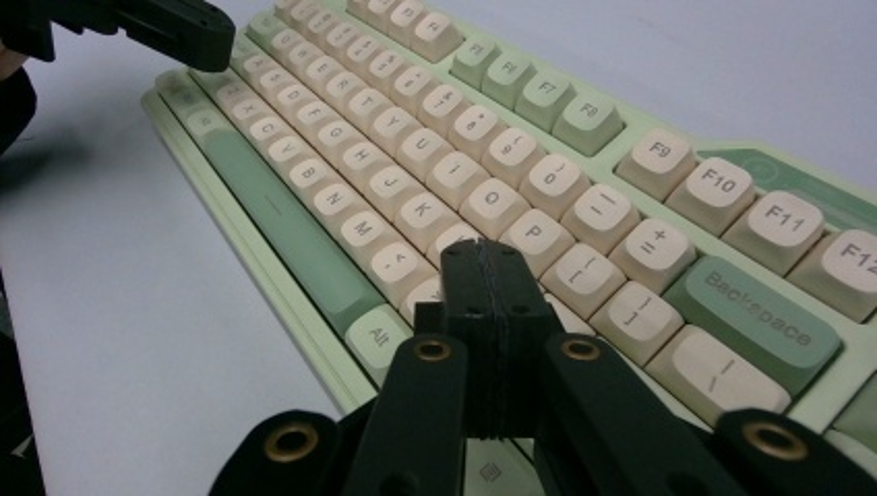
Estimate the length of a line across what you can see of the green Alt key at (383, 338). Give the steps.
Actual span ~ 1.5 cm
Endpoints: (359, 359), (400, 325)
Apparent span = sqrt((400 - 359)**2 + (359 - 325)**2) = 53 px
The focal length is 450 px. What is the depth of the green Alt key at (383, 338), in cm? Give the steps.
Depth = focal length * actual span / apparent span = 450 * 1.5 / 53 = 12.7 cm
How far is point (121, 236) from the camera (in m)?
0.21
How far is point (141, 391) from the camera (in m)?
0.17
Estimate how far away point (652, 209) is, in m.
0.14
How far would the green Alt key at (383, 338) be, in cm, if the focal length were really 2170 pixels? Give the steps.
Depth = focal length * actual span / apparent span = 2170 * 1.5 / 53 = 61.4 cm
